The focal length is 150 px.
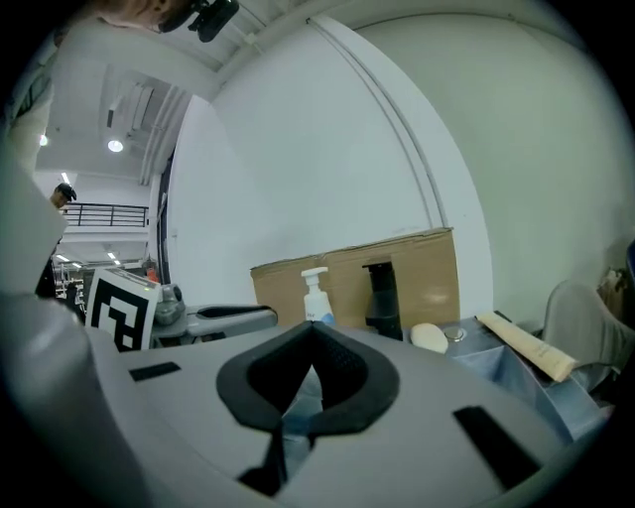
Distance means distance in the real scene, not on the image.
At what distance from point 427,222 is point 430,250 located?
74 mm

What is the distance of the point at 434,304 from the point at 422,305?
0.084 feet

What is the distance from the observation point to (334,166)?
398mm

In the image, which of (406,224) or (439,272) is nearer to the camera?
(439,272)

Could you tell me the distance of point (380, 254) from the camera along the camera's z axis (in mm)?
314

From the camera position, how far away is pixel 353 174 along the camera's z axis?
373mm

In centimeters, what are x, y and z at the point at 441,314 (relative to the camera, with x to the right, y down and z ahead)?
(26.4, 13.2, 25.0)

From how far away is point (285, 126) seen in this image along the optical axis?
48.6 cm

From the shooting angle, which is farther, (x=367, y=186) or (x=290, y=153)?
(x=290, y=153)

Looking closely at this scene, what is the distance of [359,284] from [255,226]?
1.452 ft

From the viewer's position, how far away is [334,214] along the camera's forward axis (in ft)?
1.320

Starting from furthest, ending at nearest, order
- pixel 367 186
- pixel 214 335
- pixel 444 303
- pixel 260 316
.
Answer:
pixel 367 186 → pixel 444 303 → pixel 260 316 → pixel 214 335

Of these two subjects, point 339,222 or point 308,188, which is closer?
point 339,222

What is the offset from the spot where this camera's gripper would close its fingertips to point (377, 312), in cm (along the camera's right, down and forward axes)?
(8.0, 1.9, 5.7)

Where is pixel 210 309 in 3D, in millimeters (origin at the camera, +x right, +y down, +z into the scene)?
(-142, 77, 170)

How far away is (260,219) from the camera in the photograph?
1.787 feet

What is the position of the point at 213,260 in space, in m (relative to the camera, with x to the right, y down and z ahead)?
(-0.578, 0.049, 0.749)

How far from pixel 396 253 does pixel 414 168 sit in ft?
0.696

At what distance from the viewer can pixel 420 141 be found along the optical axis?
26.1 cm

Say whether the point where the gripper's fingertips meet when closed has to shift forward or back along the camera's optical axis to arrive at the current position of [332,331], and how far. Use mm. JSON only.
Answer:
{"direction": "back", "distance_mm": 18}

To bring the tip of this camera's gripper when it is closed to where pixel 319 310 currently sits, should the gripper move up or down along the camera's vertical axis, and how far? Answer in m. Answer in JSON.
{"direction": "down", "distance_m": 0.054}

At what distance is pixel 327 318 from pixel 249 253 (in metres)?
0.449

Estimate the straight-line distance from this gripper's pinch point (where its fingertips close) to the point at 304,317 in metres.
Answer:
0.339

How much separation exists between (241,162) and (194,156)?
3.142 ft

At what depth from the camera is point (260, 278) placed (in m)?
0.505

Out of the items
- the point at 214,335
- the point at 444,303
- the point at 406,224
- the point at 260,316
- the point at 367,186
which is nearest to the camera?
the point at 214,335

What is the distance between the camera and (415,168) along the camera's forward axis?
0.290 metres
